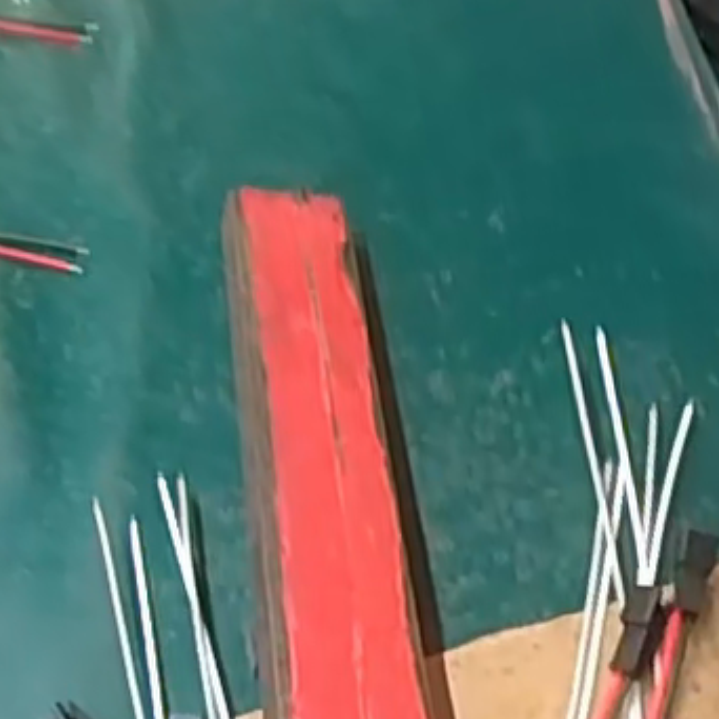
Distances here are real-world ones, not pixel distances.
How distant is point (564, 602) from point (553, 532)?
17 mm

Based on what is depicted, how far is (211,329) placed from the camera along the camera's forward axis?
0.304 metres

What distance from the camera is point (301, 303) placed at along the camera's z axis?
28.5cm

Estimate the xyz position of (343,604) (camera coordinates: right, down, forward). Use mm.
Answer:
(-3, 48, 236)

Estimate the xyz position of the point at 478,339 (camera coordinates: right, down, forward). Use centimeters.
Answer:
(2.9, -0.5, 30.7)

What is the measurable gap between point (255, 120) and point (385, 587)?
15.7cm

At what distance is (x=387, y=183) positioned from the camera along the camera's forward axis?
33.4 cm

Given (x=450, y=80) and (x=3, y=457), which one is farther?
(x=450, y=80)

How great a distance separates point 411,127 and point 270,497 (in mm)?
137

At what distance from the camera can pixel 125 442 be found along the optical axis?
280 millimetres

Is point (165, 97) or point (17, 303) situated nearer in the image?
point (17, 303)

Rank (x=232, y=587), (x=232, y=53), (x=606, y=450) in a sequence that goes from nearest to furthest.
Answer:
(x=232, y=587) → (x=606, y=450) → (x=232, y=53)

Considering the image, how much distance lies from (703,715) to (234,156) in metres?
0.187

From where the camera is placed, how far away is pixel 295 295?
28.7 cm

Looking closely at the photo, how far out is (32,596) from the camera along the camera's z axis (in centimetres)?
25.7

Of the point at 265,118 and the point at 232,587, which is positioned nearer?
the point at 232,587

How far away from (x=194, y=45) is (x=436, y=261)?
0.106 meters

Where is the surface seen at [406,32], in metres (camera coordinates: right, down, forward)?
(0.014, -0.096, 0.370)

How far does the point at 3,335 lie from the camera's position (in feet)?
0.973

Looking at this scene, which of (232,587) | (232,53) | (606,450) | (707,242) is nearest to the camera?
(232,587)

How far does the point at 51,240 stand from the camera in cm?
31.6

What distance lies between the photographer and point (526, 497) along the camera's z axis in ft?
0.918

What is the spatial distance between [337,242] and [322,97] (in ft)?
0.235
